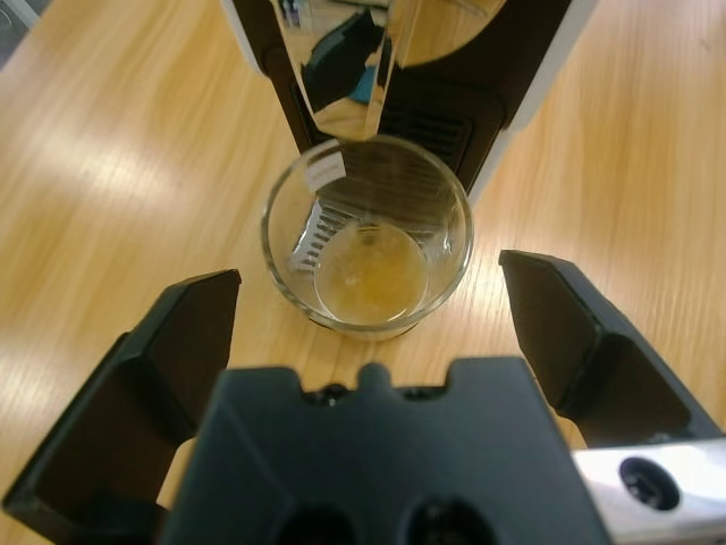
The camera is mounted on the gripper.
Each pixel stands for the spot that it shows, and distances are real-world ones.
Any idea how far pixel x=650, y=276 is from pixel x=188, y=55? Reply in plain English. -> Roughly 38 centimetres in a straight line.
Estimate how far from the lens pixel x=650, y=276 is. Reply in plain English. -> Depth: 22 centimetres.
Which has the lower depth value, pixel x=692, y=350 or pixel x=368, y=470? Reply in plain English. -> Pretty sure it's pixel x=368, y=470.
Please report the distance between the lens and pixel x=24, y=126. Reply in plain English. -> I'd say 26 centimetres.
